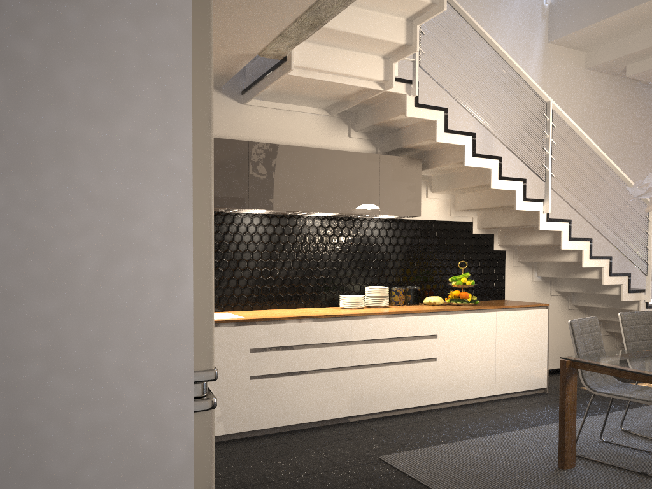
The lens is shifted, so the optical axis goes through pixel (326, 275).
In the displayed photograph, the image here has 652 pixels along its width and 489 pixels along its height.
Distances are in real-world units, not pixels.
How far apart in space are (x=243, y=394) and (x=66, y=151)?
385 cm

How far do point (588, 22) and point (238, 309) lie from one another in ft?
15.2

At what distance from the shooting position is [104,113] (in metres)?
0.45

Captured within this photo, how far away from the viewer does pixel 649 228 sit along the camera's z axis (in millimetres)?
5733

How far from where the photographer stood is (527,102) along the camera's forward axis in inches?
193

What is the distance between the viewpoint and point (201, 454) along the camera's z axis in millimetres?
651

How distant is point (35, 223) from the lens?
43cm

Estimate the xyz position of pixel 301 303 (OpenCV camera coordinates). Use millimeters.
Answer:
(-217, 246, 4985)

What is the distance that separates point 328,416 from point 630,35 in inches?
204

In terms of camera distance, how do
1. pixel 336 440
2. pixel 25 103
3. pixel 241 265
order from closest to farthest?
pixel 25 103
pixel 336 440
pixel 241 265

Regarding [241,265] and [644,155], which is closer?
[241,265]

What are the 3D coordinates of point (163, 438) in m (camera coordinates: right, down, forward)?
(-0.14, 0.14, 0.48)

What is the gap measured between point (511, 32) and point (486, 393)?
12.5 feet

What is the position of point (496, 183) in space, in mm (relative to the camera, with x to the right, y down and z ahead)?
(1465, -792, 4830)

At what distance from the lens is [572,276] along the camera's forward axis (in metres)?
5.89

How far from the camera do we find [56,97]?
43 centimetres

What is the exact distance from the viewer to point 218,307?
4.64m

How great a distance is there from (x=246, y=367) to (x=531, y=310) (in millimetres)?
2908

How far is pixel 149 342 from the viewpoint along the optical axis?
471 millimetres

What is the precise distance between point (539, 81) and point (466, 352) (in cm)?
326

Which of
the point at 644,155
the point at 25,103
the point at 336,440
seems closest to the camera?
the point at 25,103

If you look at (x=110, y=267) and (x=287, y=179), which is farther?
(x=287, y=179)
